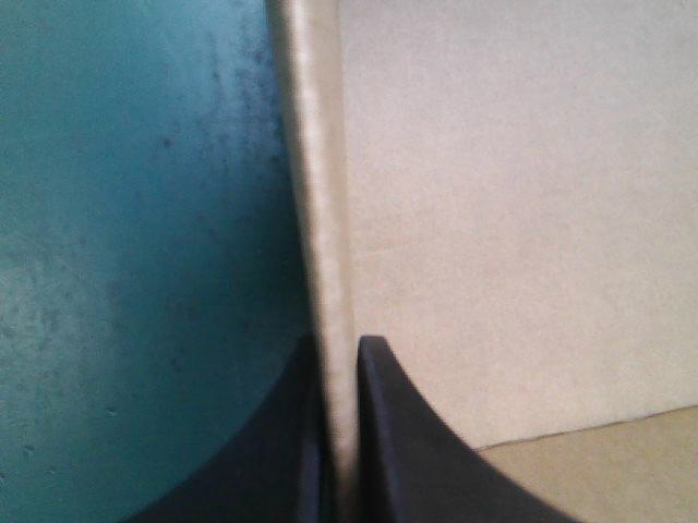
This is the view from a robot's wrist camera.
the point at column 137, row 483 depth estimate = 0.197 m
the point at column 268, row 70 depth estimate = 0.184 m
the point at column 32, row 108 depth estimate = 0.177 m
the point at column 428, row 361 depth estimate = 0.212 m
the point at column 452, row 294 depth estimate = 0.211 m
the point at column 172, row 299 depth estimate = 0.191 m
